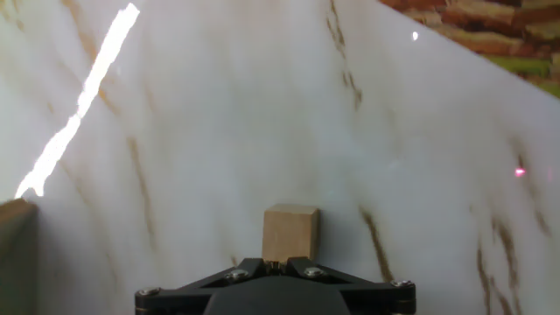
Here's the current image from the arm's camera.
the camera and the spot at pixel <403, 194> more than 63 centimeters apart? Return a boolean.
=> false
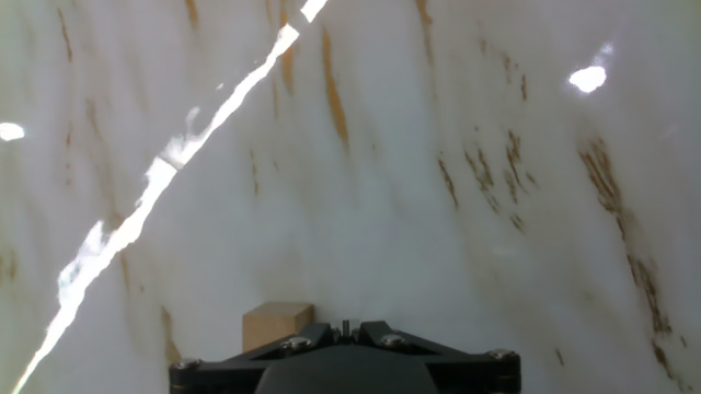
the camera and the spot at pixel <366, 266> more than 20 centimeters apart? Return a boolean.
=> true
